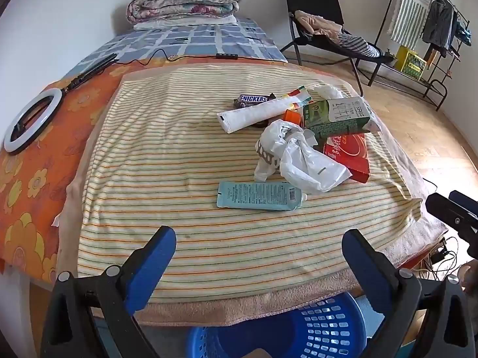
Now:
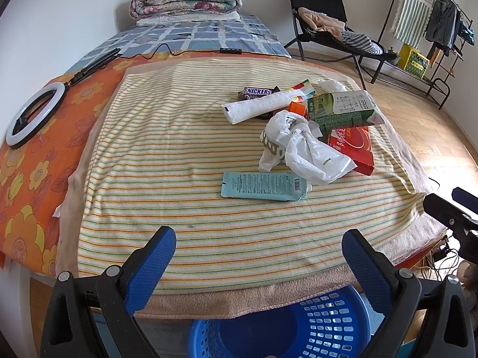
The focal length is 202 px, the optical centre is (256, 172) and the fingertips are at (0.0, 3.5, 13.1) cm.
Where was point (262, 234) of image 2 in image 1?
[257, 244]
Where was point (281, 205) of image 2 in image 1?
[276, 215]
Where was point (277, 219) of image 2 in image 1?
[272, 228]
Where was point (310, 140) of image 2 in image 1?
[305, 149]
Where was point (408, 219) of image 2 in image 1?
[404, 225]
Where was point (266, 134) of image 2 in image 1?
[261, 143]
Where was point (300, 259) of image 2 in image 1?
[295, 267]
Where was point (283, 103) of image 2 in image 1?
[279, 110]
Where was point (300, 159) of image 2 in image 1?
[295, 170]
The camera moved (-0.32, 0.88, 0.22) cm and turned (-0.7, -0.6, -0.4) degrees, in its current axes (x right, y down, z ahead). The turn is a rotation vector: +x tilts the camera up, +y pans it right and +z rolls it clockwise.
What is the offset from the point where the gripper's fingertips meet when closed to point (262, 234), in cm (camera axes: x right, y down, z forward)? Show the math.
In image 1: (257, 244)
Lens distortion: small
Without the rotation = (257, 244) rotated by (0.7, 0.6, 0.4) degrees = (259, 241)
Disparity in y = 241 - 234 = 7 px, too small to triangulate
Depth ≈ 20.9 cm
Right of the camera ≈ 0.6 cm
Down from the camera ≈ 6.7 cm
Offset = (right, down, depth) - fingertips = (0.6, 6.7, 20.9) - (0.0, 3.5, 13.1) = (0.6, 3.2, 7.8) cm
Would the fingertips close on that exact spot? no
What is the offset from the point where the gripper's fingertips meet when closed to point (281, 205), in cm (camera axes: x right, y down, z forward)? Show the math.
In image 1: (276, 215)
Lens distortion: small
Without the rotation = (276, 215) rotated by (0.7, 0.6, 0.4) degrees = (278, 213)
Disparity in y = 213 - 205 = 8 px, too small to triangulate
Depth ≈ 23.3 cm
Right of the camera = (x - centre x) · depth / focal length = (281 - 256) · 23.3 / 202 = 2.9 cm
Down from the camera = (y - centre y) · depth / focal length = (205 - 172) · 23.3 / 202 = 3.8 cm
Offset = (right, down, depth) - fingertips = (2.9, 3.8, 23.3) - (0.0, 3.5, 13.1) = (2.9, 0.3, 10.2) cm
Would the fingertips close on that exact spot? no
